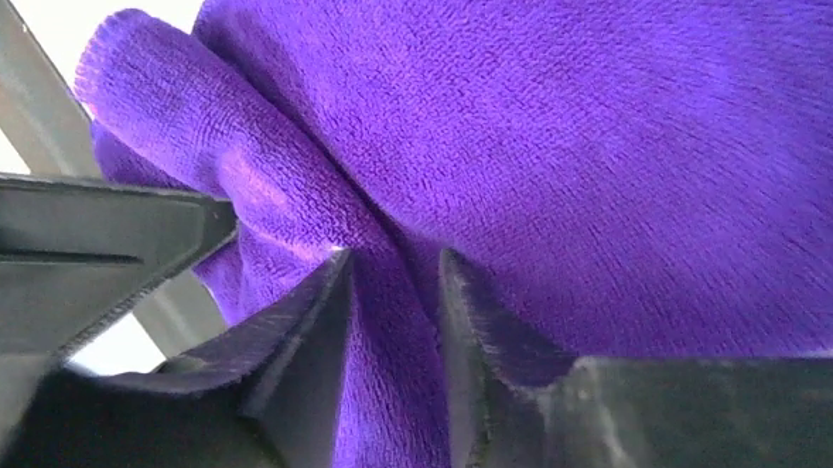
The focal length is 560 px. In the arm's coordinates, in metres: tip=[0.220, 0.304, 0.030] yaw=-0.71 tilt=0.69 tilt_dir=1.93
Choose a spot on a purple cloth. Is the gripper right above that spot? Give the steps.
Purple cloth: at (570, 71)
Going straight down, the gripper lands at: (399, 260)
Gap right in the image: about 0.036 m
Gap up in the image: about 0.058 m
Image right, in the arm's axes = (cos(yaw), sin(yaw)) = (cos(-0.71), sin(-0.71)) = (0.758, -0.652)
Image up, in the arm's axes = (-sin(yaw), cos(yaw)) = (0.652, 0.758)
Move = gap right * image right + gap up * image up = 0.036 * (0.758, -0.652) + 0.058 * (0.652, 0.758) = (0.065, 0.020) m
Goal = tip + move = (0.220, 0.304) + (0.065, 0.020) = (0.285, 0.324) m
Distance to move = sqrt(0.065^2 + 0.020^2) = 0.068 m
Lined up (within 0.02 m)? 0.068 >= 0.02, so no
